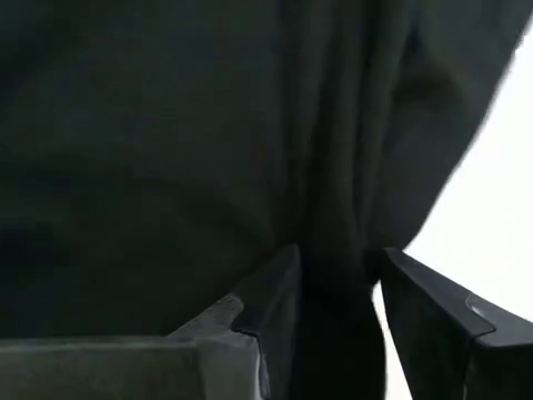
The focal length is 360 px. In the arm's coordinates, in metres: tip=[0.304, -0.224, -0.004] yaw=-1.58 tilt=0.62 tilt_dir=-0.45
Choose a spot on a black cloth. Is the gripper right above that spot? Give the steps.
Black cloth: pixel (334, 267)
Where the gripper would land: (331, 267)
Offset right in the picture ≈ 0.002 m
Offset up in the picture ≈ 0.000 m
Picture right, in the arm's axes = (cos(yaw), sin(yaw)) = (cos(-1.58), sin(-1.58)) = (-0.009, -1.000)
Picture up, in the arm's axes = (-sin(yaw), cos(yaw)) = (1.000, -0.009)
Move = offset right * picture right + offset up * picture up = 0.002 * (-0.009, -1.000) + 0.000 * (1.000, -0.009) = (0.000, -0.002) m
New position = tip + move = (0.304, -0.224) + (0.000, -0.002) = (0.304, -0.226) m
Distance to move = sqrt(0.000^2 + (-0.002)^2) = 0.002 m
Lined up (within 0.02 m)? 0.002 < 0.02, so yes
